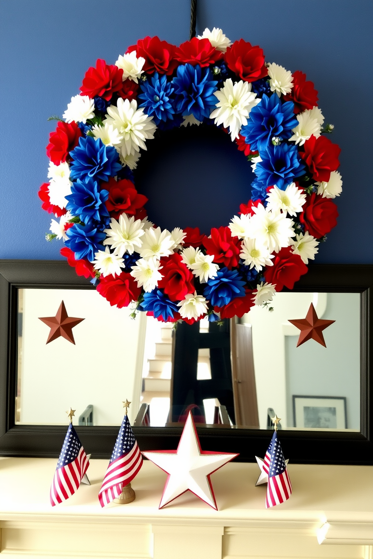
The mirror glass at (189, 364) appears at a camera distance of 1198 millimetres.
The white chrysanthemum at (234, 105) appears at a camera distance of 1096 millimetres.
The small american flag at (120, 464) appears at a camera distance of 1029 millimetres.
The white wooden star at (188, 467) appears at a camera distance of 1024 millimetres.
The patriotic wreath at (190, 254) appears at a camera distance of 1071 millimetres.
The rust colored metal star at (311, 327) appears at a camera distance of 1156 millimetres.
